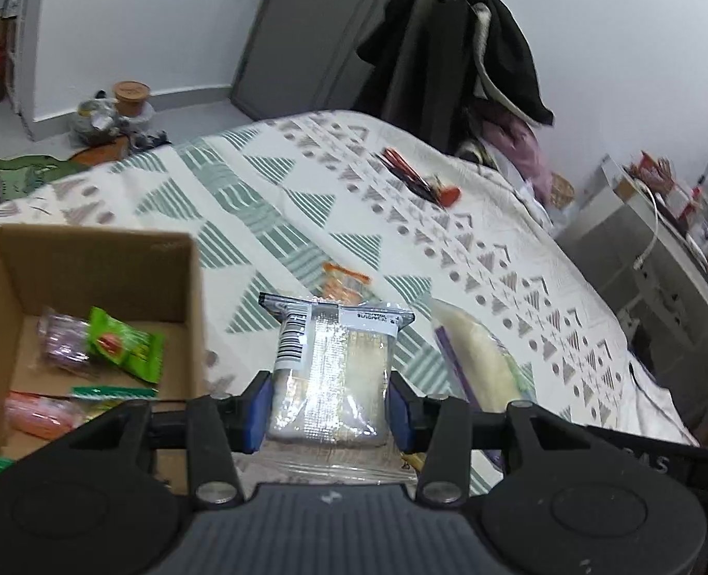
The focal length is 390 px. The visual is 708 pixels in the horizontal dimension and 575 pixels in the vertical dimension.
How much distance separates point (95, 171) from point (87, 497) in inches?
16.49

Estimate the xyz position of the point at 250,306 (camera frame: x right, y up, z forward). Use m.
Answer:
(-0.092, -0.017, 0.338)

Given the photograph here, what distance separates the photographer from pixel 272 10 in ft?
4.107

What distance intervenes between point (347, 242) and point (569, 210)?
827mm

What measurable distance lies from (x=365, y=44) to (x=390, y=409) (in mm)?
984

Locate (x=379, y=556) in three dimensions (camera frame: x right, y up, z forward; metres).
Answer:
(0.004, -0.039, 0.046)

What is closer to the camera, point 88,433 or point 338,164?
point 88,433

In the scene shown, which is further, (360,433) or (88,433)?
(360,433)

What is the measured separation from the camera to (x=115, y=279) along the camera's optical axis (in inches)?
9.10

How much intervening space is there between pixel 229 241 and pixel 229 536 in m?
0.355

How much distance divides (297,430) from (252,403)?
2.6 cm

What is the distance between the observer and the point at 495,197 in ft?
2.196

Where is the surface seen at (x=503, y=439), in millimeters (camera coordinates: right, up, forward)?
(40, -40, 91)

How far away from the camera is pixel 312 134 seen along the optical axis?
1.917 ft

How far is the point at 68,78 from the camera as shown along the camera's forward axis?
0.858 m

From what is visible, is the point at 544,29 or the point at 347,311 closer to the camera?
the point at 347,311

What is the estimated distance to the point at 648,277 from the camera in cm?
77.2

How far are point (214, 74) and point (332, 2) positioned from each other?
594 millimetres

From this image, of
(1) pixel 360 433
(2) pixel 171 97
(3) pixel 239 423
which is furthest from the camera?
(2) pixel 171 97

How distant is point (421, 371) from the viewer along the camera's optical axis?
14.21 inches

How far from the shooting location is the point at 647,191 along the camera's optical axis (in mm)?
549

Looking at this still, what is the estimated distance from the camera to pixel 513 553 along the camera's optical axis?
0.044m

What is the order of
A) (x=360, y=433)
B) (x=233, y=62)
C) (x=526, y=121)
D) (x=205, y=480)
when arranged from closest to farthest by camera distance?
(x=205, y=480)
(x=360, y=433)
(x=526, y=121)
(x=233, y=62)
